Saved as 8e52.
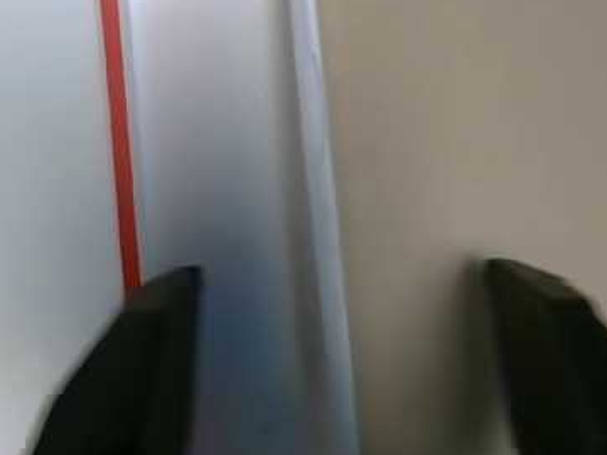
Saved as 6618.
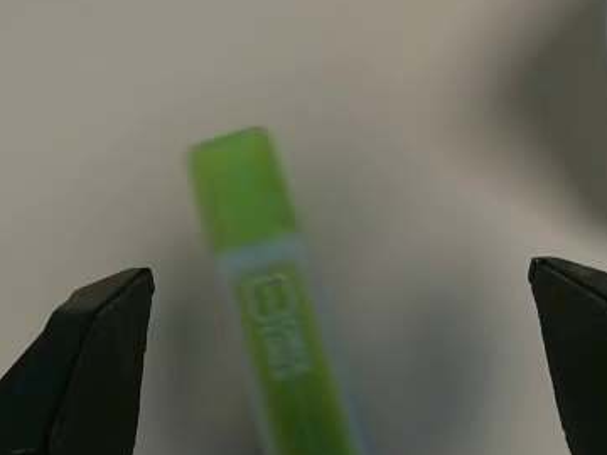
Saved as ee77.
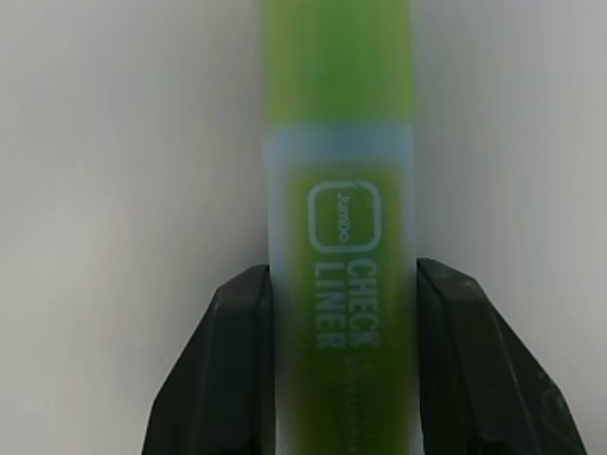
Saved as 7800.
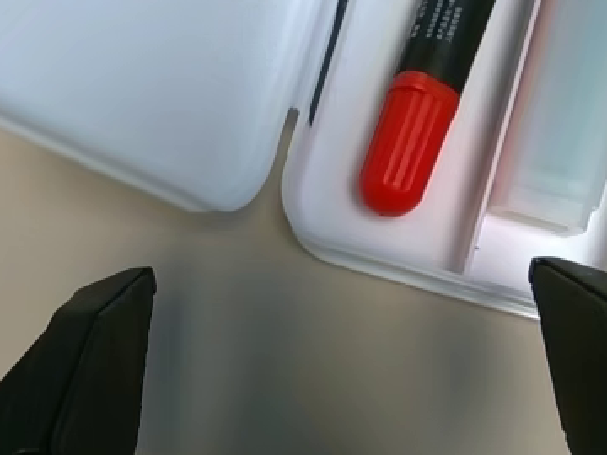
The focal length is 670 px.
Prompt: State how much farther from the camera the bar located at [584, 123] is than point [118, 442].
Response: 2.6 in behind.

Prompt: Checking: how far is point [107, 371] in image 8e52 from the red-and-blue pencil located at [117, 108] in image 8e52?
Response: Close to 2.6 in.

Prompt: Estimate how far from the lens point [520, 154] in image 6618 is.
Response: That's 7.4 in.

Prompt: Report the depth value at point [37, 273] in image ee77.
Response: Close to 6.1 in.

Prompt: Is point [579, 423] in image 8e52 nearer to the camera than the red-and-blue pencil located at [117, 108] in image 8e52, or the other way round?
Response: Point [579, 423] in image 8e52, it seems.

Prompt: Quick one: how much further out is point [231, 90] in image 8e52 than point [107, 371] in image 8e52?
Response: 2.0 in behind.

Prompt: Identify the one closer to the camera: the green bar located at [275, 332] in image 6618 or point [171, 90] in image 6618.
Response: Should be the green bar located at [275, 332] in image 6618.

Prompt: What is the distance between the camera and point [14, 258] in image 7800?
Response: 6.9 in from the camera.

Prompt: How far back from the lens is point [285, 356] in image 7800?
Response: It's 6.5 in away.

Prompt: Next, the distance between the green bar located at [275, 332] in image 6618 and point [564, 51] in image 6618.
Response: Close to 4.6 in.

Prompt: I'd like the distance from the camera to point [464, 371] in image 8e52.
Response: About 5.1 in.

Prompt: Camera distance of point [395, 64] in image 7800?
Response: The depth is 6.9 in.

